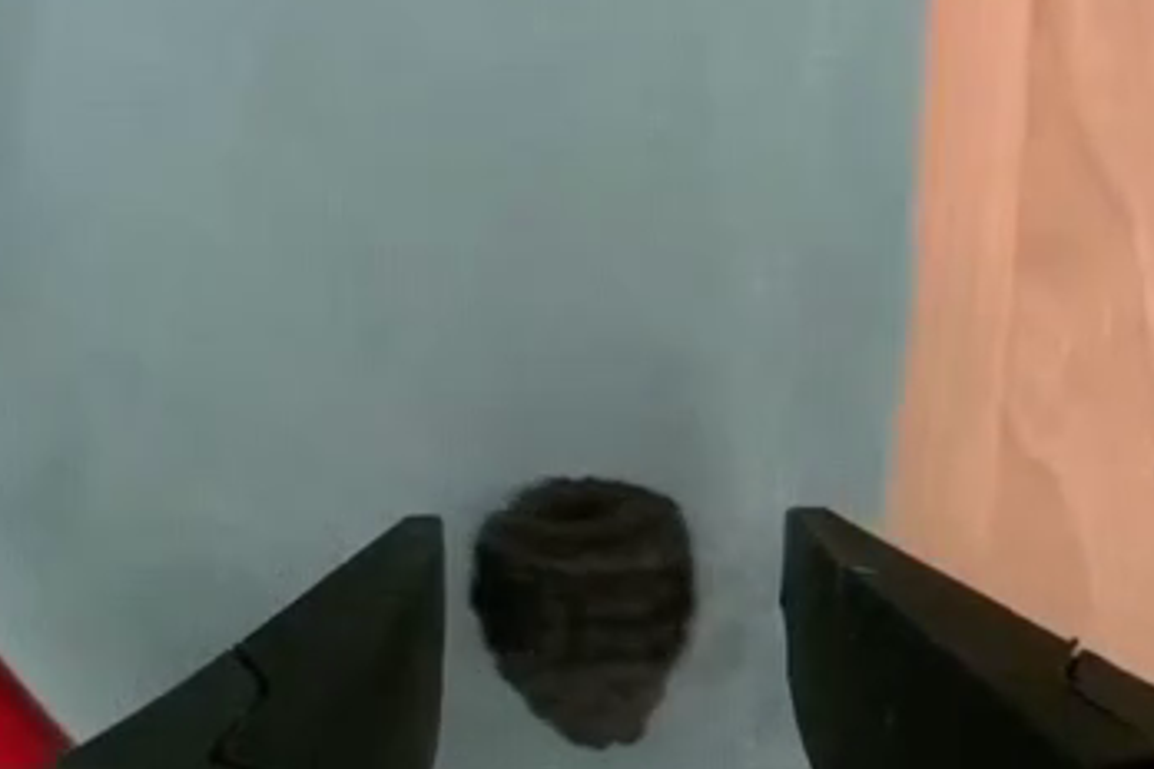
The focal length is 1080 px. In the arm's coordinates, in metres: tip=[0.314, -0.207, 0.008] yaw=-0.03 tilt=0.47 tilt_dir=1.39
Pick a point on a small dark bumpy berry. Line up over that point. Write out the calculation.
Small dark bumpy berry: at (581, 548)
Going straight down, the gripper lands at: (590, 564)
Error right in the picture ≈ -0.002 m
Error up in the picture ≈ 0.002 m
Picture right, in the arm's axes = (cos(yaw), sin(yaw)) = (cos(-0.03), sin(-0.03)) = (1.000, -0.030)
Picture up, in the arm's axes = (-sin(yaw), cos(yaw)) = (0.030, 1.000)
Move = error right * picture right + error up * picture up = -0.002 * (1.000, -0.030) + 0.002 * (0.030, 1.000) = (-0.002, 0.002) m
Goal = tip + move = (0.314, -0.207) + (-0.002, 0.002) = (0.312, -0.205) m
Distance to move = sqrt((-0.002)^2 + 0.002^2) = 0.003 m
Lined up before moving (within 0.02 m)? 0.003 < 0.02, so yes
